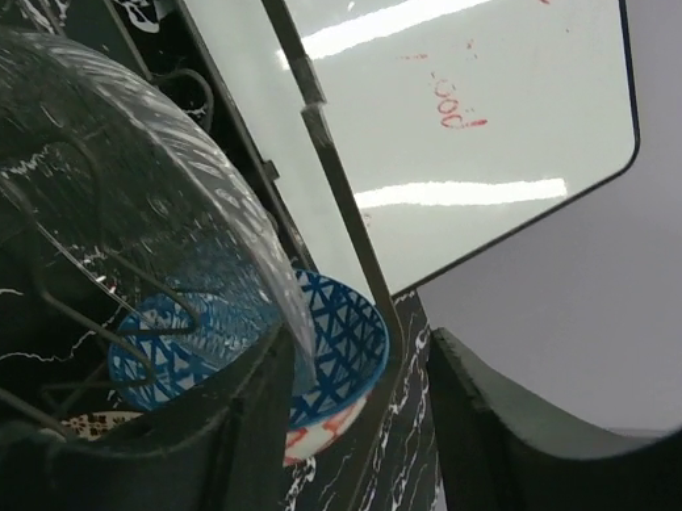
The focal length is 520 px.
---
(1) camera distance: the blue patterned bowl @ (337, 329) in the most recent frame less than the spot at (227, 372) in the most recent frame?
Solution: no
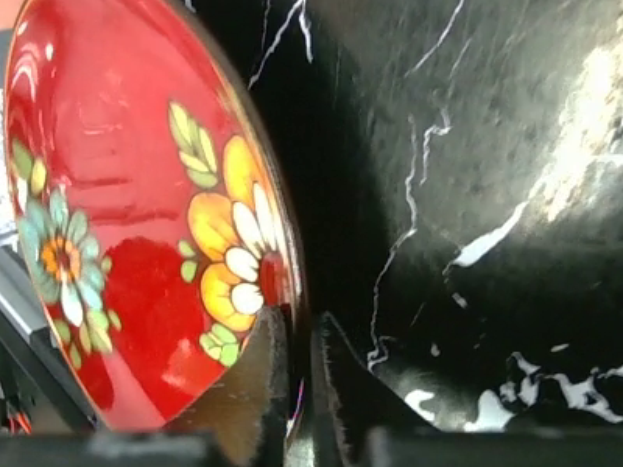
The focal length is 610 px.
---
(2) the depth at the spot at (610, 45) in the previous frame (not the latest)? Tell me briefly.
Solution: Approximately 15.1in.
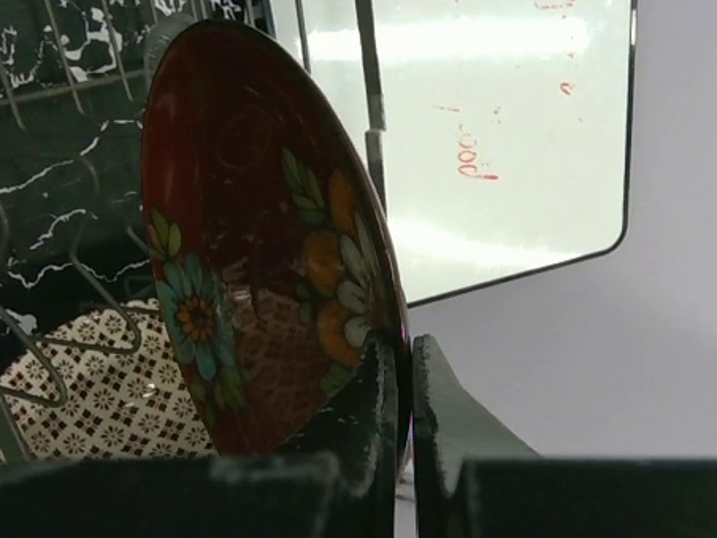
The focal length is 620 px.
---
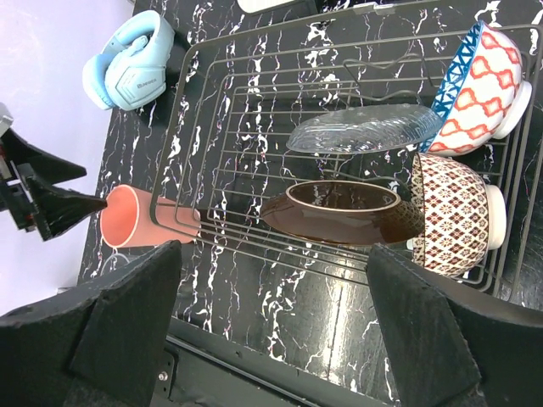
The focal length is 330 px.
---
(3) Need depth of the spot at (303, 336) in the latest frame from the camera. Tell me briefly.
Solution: 16.6in, roughly.
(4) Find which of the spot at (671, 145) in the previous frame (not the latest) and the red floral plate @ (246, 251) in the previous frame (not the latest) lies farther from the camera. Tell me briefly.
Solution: Farther: the spot at (671, 145) in the previous frame (not the latest)
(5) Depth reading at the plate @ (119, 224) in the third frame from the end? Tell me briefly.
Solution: That's 7.7in.
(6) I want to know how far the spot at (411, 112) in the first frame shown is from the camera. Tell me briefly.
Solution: 14.1in.
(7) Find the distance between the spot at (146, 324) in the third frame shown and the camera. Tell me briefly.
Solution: 13.7in or so.
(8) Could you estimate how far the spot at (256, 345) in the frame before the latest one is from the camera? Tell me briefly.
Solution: About 8.2in from the camera.
